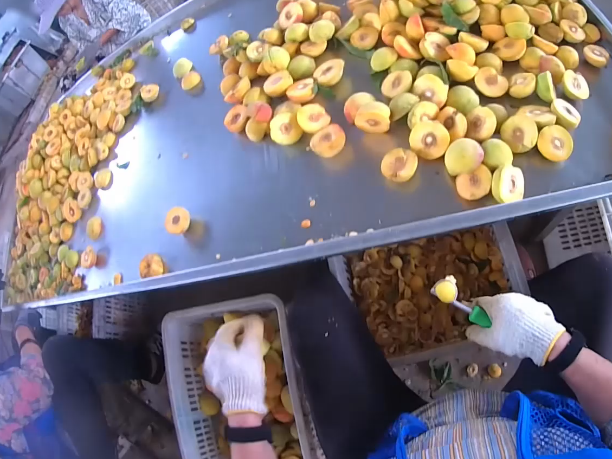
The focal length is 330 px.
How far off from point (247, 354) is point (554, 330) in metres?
0.39

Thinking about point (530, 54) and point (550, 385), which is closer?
point (550, 385)

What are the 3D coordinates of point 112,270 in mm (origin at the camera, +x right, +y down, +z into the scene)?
(-503, 100, 744)

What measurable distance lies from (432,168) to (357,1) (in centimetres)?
50.6

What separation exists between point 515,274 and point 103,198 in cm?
104.3

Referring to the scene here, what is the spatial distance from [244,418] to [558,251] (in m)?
0.85

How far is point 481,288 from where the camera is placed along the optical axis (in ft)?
1.97

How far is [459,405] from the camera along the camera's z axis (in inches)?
14.37

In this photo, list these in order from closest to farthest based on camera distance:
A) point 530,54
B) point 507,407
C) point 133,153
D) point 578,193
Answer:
point 507,407 → point 578,193 → point 530,54 → point 133,153

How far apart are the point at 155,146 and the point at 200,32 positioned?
50.1 cm

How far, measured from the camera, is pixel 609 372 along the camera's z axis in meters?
0.23

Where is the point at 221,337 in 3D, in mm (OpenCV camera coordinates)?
(-124, 151, 446)

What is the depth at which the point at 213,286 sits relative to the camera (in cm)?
102.1

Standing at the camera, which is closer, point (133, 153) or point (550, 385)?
point (550, 385)

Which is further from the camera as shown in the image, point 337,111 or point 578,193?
point 337,111

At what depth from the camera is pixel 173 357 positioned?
2.464 feet

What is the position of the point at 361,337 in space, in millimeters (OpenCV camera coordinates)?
(78, 162, 474)

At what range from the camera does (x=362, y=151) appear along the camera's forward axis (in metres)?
0.59

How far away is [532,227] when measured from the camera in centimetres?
73.2

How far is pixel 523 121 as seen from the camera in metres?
0.42

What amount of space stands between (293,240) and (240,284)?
0.48 m

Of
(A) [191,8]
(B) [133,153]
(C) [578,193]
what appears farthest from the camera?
(A) [191,8]

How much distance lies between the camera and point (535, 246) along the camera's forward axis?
0.74 m
